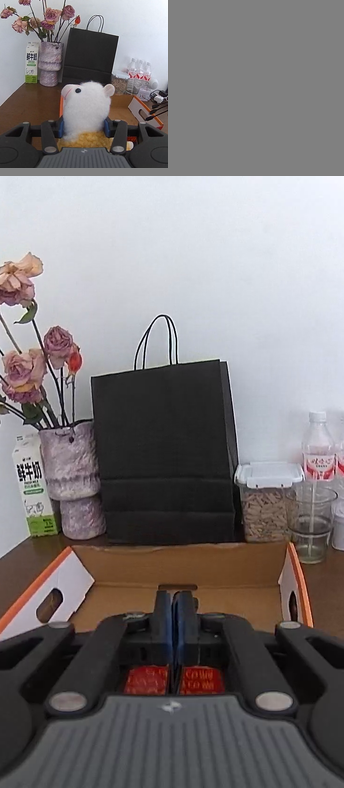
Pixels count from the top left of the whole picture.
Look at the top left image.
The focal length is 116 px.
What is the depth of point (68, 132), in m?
0.108
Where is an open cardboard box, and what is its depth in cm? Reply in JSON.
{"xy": [122, 107], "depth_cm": 52.1}
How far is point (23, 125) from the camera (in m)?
0.087
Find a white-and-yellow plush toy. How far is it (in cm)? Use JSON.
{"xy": [85, 106], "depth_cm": 12.2}
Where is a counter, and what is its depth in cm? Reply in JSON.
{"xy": [23, 102], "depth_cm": 43.0}
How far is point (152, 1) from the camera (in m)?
0.535
